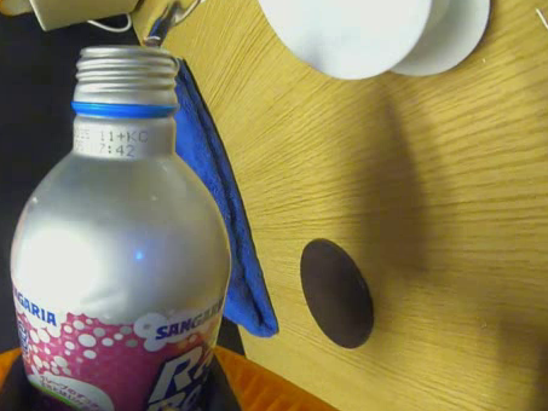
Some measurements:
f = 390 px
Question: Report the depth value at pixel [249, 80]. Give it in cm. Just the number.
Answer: 31.2

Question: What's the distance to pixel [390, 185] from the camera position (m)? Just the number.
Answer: 0.211

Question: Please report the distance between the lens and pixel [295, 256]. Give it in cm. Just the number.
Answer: 34.3

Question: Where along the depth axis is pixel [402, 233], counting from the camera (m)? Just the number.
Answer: 0.213

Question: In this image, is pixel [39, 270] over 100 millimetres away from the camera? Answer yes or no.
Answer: no

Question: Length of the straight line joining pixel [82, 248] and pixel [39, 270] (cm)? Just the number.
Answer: 1.4

